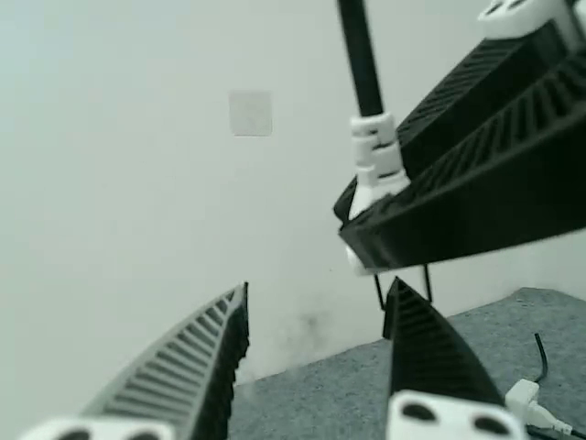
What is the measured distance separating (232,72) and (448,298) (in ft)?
1.629

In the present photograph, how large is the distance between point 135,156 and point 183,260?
0.138 m

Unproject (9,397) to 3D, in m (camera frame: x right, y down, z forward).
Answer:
(-0.311, 0.195, 0.454)

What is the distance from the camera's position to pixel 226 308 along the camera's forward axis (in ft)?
0.388

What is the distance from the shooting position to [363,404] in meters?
0.485

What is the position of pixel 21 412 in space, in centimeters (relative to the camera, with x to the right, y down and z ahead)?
(-30.2, 21.4, 45.9)

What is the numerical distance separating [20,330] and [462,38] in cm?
73.5

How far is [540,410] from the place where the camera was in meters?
0.420

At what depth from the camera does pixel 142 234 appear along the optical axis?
19.48 inches

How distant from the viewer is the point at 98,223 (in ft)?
1.559

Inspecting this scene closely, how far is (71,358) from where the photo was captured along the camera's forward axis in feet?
1.561

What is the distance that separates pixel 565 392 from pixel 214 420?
1.750ft

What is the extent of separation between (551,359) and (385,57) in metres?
0.477

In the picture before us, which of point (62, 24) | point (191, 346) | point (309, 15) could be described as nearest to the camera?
point (191, 346)

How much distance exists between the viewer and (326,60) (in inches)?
22.55

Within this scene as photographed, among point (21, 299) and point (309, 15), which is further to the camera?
point (309, 15)

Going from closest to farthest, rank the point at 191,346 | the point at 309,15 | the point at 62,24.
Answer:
the point at 191,346
the point at 62,24
the point at 309,15

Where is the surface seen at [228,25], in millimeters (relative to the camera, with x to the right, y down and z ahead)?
(-78, -244, 517)

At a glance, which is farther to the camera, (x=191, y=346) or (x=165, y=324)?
(x=165, y=324)

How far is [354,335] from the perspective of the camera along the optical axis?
2.047 ft

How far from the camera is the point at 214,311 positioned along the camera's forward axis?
0.388ft

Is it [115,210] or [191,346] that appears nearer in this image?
[191,346]

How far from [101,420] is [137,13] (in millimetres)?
504
